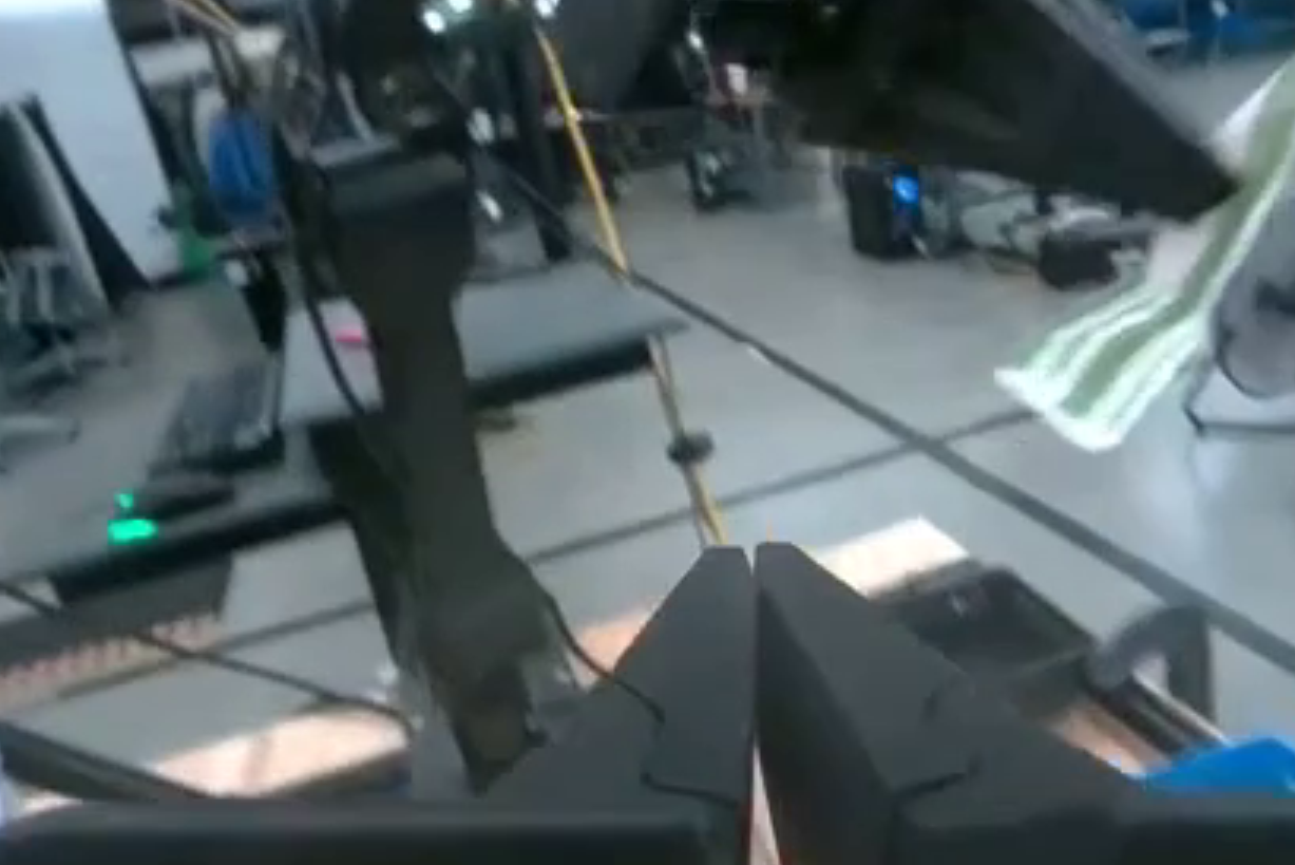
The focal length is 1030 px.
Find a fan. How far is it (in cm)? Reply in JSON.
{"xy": [1287, 299], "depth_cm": 274.8}
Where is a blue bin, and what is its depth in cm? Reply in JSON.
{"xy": [1245, 768], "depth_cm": 51.2}
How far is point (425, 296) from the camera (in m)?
0.508
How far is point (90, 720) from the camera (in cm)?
245.9
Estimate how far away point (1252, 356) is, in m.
2.799
